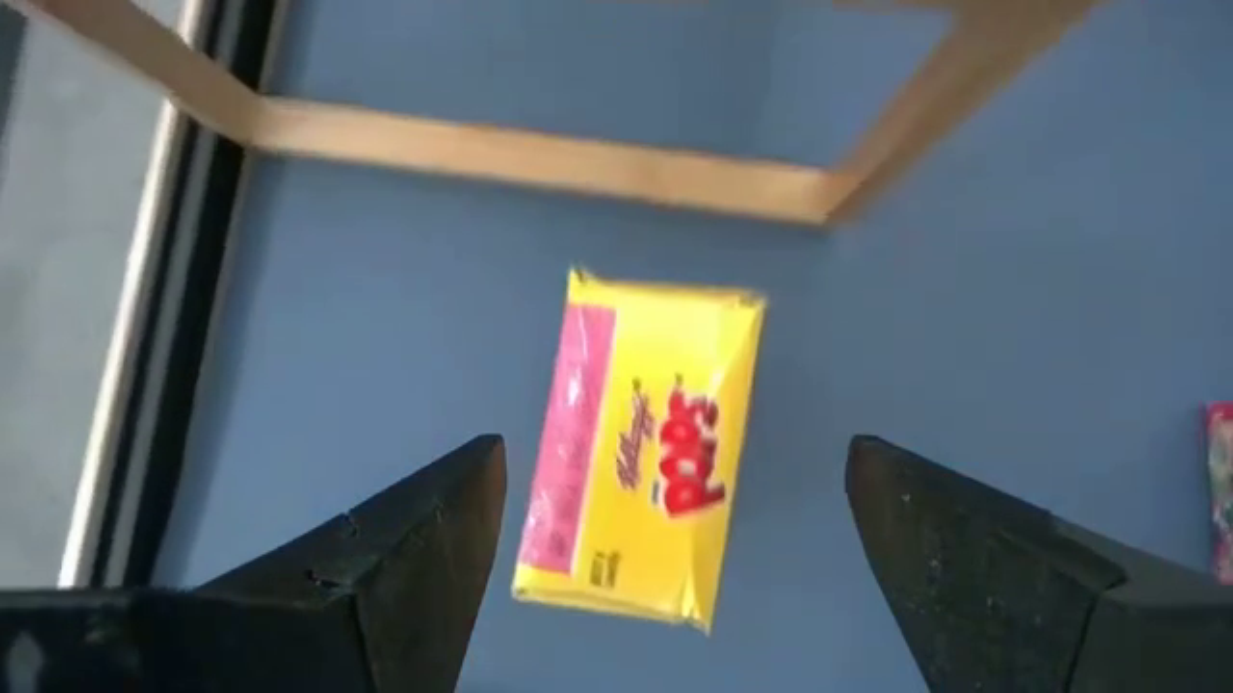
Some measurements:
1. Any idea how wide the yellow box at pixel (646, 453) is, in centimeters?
4.0 centimeters
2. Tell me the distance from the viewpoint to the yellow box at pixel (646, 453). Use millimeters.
122 millimeters
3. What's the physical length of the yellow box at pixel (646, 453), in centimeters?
6.6 centimeters
